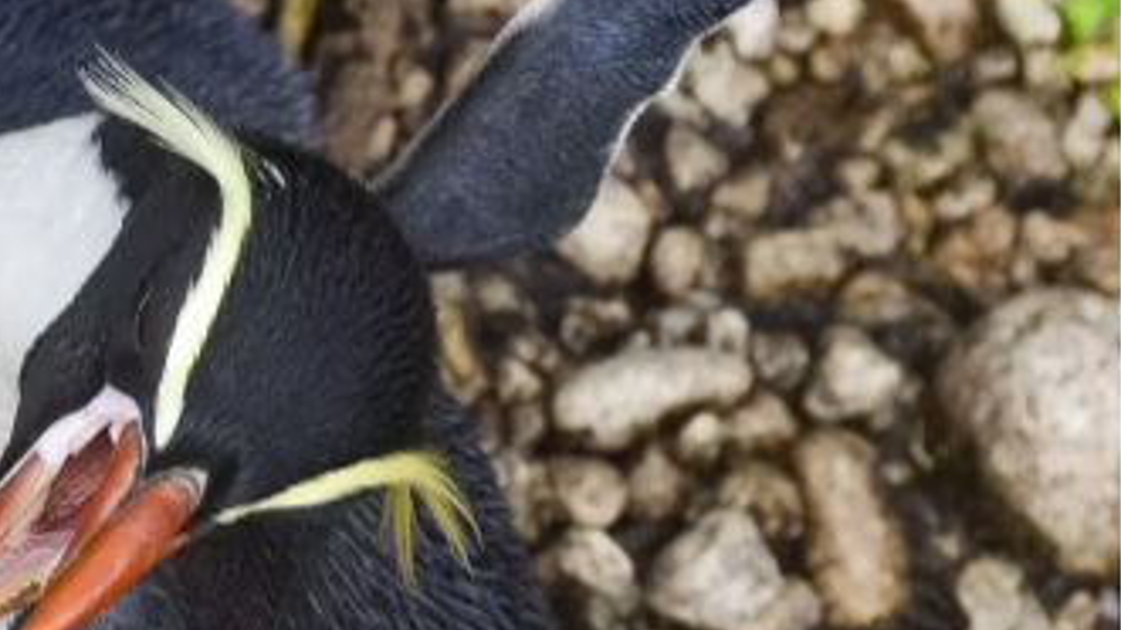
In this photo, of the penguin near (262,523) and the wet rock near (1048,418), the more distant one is the wet rock.
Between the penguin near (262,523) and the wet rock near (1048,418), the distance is 11.4 inches.
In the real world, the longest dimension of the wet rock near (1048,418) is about 3.5 inches.
